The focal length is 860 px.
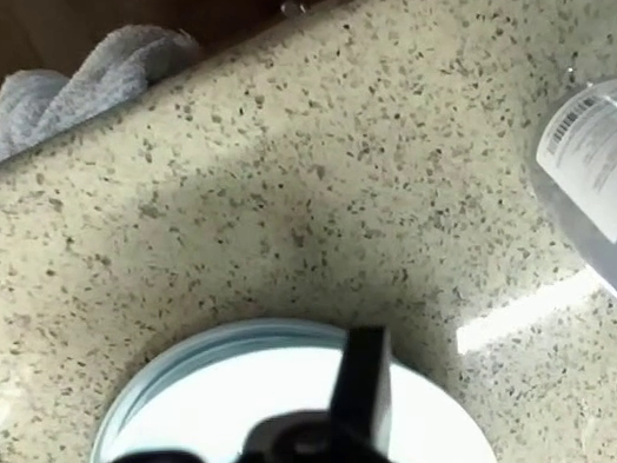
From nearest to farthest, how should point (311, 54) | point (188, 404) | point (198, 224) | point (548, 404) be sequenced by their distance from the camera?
point (188, 404)
point (311, 54)
point (198, 224)
point (548, 404)

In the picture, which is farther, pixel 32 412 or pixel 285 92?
pixel 32 412

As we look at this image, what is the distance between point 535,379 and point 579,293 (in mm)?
55

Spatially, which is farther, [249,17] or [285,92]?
[249,17]

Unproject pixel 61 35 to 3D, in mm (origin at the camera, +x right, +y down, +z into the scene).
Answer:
(-319, -258, 1248)

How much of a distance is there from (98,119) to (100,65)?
105 mm

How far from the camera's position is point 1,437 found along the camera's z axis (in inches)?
18.51

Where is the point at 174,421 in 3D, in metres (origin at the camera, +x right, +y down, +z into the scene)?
(-0.055, 0.081, 0.380)

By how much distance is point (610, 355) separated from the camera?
0.451 m

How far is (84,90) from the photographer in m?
0.492

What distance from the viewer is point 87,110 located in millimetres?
482

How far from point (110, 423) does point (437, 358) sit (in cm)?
16.7

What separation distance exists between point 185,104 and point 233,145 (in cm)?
2.8

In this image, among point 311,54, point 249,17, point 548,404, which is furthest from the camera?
point 249,17

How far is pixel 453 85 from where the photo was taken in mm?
408

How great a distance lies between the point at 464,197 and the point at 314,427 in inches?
12.50

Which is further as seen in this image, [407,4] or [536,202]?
[536,202]

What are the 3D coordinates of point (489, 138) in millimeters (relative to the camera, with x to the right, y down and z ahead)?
(88, -46, 416)

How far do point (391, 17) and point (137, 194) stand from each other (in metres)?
0.145

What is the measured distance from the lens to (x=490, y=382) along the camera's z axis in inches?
18.00

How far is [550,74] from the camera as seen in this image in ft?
1.329

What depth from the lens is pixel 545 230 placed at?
430mm

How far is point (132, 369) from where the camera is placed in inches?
18.01
